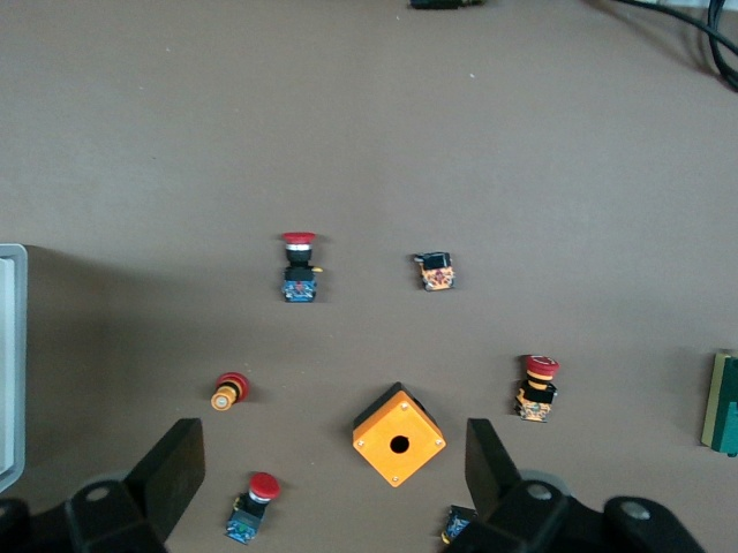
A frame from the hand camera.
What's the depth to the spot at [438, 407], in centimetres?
roughly 55.3 centimetres
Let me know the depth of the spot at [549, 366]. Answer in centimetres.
roughly 52.2 centimetres
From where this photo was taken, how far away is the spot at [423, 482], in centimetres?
roughly 56.6 centimetres
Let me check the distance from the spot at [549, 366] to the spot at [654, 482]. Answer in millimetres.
roughly 235 millimetres
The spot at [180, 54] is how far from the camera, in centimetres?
roughly 49.0 centimetres
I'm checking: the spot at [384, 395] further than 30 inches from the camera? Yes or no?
no
